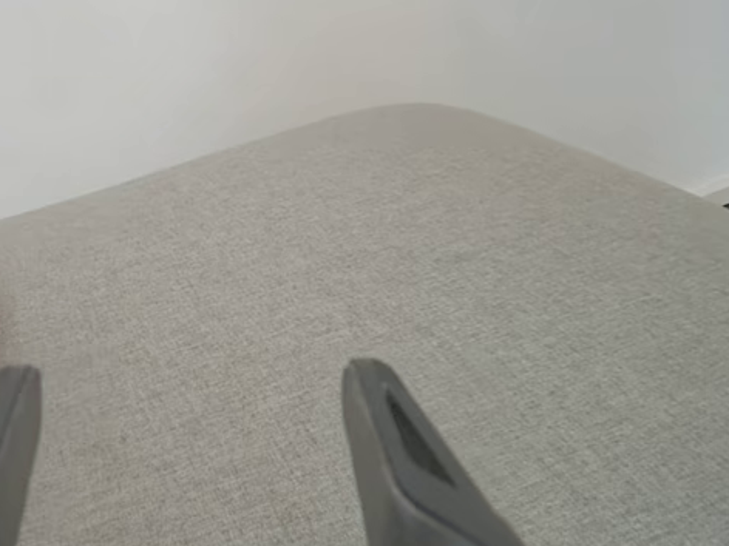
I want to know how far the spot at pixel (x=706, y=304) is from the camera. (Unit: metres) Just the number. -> 0.29
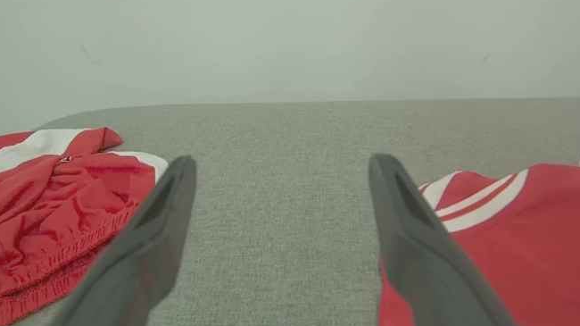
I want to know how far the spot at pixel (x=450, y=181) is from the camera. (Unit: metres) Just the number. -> 0.29
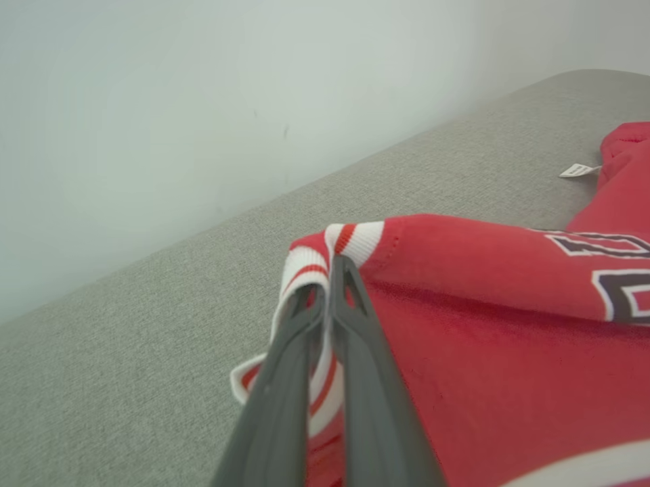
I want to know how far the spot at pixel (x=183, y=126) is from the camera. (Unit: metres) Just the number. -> 0.37
